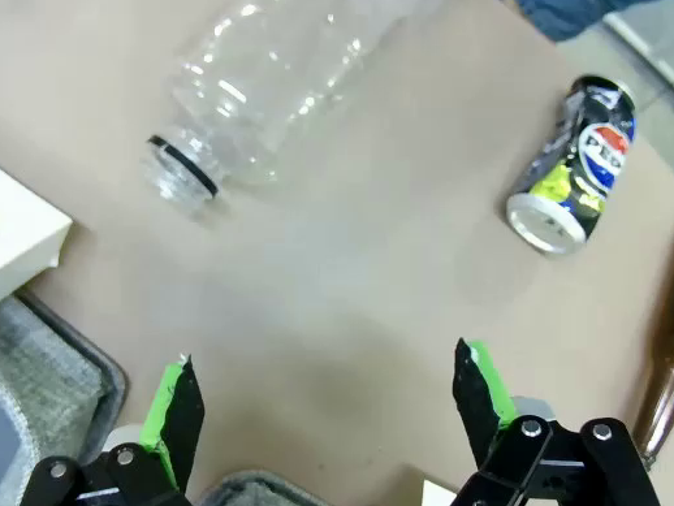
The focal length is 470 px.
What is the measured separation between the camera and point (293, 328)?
24.9cm

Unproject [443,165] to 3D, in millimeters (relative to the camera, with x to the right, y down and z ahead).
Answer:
(64, -52, 275)

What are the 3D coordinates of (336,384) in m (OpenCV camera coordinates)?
(0.000, 0.071, 0.250)

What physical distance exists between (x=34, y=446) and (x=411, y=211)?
22.1 centimetres

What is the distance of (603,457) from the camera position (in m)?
0.09

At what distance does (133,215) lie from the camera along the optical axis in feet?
0.79

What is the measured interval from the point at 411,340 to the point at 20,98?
0.905 ft

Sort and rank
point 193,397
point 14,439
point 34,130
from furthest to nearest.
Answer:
point 34,130 → point 14,439 → point 193,397

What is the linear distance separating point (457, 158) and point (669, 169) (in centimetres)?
20.3

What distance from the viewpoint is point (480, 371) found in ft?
0.40

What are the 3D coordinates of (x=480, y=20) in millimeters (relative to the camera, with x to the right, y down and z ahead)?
(102, -162, 293)

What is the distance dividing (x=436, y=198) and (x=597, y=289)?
0.13 m

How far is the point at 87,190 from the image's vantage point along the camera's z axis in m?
0.24

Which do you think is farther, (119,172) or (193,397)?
(119,172)

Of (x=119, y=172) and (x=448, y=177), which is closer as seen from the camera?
(x=119, y=172)

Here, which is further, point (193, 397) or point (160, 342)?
point (160, 342)

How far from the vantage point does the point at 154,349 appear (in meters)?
0.23

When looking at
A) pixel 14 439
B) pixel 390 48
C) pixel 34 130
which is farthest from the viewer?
pixel 390 48

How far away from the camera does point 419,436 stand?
25.6 centimetres

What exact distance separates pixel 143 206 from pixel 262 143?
0.07 metres

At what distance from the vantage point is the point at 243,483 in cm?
23.0

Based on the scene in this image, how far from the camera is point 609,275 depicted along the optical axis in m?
0.29

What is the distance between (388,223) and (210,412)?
0.469ft
